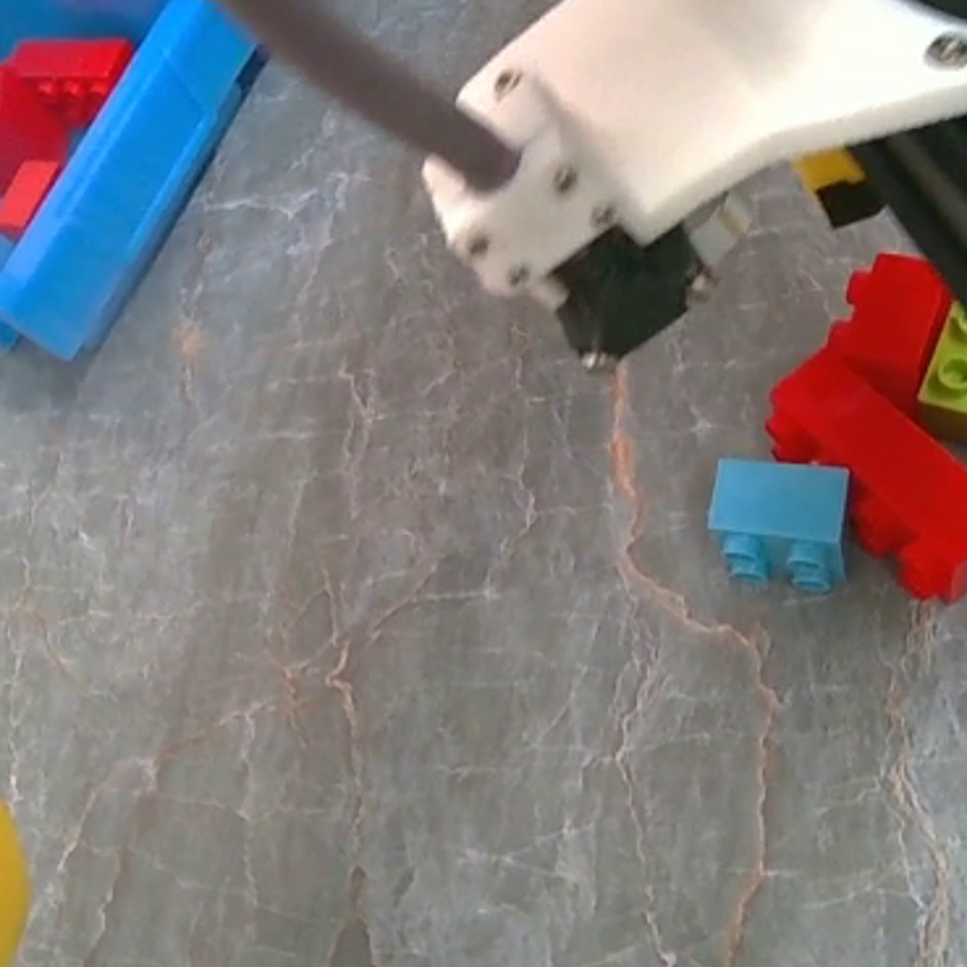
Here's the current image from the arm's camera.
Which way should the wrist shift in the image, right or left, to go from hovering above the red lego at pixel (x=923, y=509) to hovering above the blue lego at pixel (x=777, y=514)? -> left
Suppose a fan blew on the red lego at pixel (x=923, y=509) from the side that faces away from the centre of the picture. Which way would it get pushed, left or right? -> left
